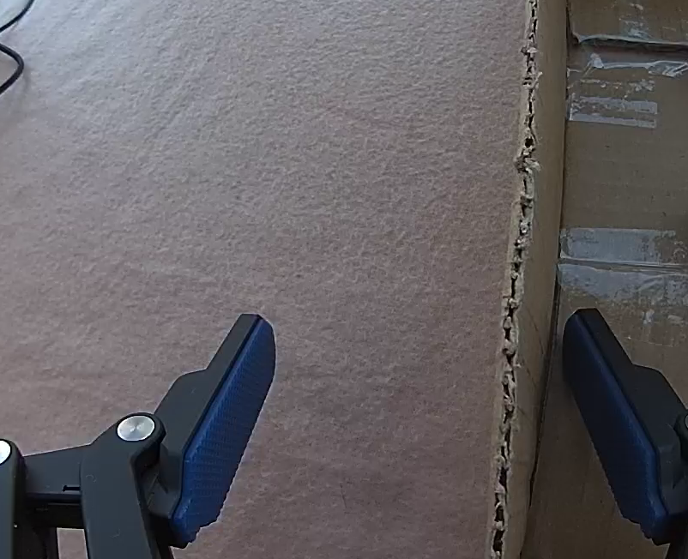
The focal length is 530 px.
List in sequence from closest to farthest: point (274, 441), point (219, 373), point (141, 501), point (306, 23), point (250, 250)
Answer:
1. point (141, 501)
2. point (219, 373)
3. point (274, 441)
4. point (250, 250)
5. point (306, 23)

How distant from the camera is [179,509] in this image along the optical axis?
0.238 ft

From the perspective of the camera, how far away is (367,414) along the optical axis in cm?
13.0

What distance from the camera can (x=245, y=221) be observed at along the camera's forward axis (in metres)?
0.161

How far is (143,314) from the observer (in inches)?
6.26

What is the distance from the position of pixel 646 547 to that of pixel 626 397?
0.163ft

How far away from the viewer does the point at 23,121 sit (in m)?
0.218

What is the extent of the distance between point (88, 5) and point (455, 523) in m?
0.302

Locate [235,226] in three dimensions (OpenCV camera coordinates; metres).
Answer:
(-0.034, -0.016, 0.162)

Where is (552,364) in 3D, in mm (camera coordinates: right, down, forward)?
(48, 22, 117)

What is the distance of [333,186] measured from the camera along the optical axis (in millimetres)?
157

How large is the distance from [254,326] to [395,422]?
43 millimetres

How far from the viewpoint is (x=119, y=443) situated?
79mm

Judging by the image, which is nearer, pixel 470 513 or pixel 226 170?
pixel 470 513

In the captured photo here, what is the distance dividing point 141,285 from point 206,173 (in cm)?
4.4

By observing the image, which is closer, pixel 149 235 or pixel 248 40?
pixel 149 235

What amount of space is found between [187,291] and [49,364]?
62 mm

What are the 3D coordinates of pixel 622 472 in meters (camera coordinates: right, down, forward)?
(0.046, 0.036, 0.077)

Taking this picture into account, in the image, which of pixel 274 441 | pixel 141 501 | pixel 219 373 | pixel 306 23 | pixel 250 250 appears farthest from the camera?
pixel 306 23

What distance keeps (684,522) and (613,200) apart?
9.5 centimetres

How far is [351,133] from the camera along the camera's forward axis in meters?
0.163

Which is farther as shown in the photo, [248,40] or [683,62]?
[248,40]

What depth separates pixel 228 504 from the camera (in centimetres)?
13.0
